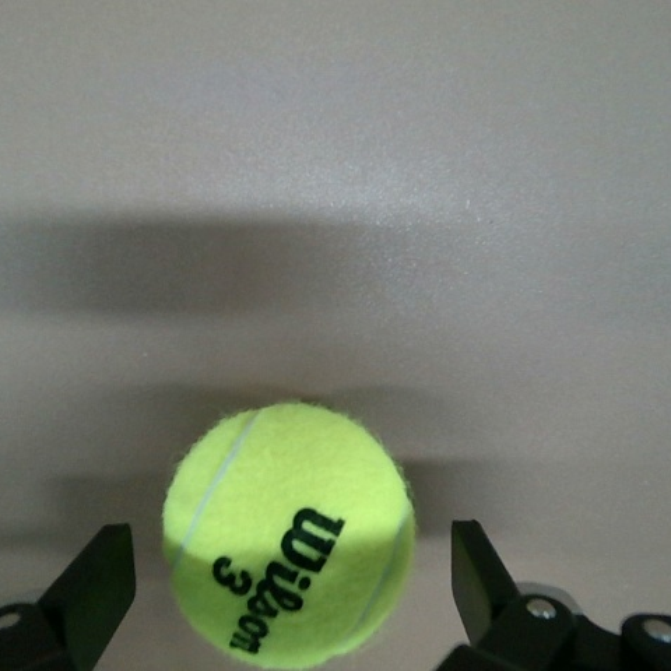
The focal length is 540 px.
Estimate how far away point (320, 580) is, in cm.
11.8
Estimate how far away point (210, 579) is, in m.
0.12
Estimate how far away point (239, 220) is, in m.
0.17
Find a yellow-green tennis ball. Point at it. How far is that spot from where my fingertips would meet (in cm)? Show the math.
Where the fingertips would meet: at (293, 534), depth ~ 16.4 cm
Yellow-green tennis ball: at (290, 524), depth ~ 11.8 cm
Forward = object depth - fingertip depth = 11.8 - 16.4 = -4.6 cm
Right of the fingertips ~ 0.2 cm
Down from the fingertips ~ -1.9 cm
Distance = sqrt(forward**2 + right**2 + down**2) = sqrt((-4.6)**2 + 0.2**2 + (-1.9)**2) = 5.0 cm
